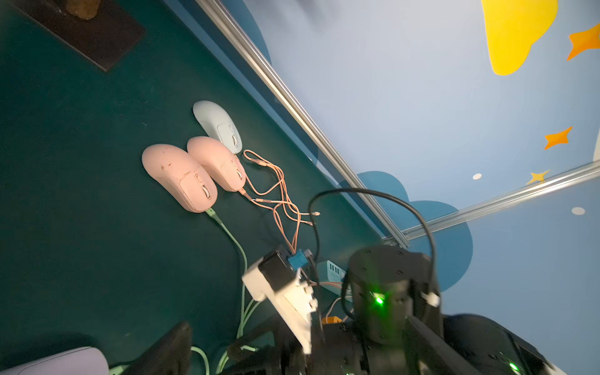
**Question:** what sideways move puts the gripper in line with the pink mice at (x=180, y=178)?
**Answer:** left 15.2 cm

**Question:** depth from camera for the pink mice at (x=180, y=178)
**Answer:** approximately 27.7 cm

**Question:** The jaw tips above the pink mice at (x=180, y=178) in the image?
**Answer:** no

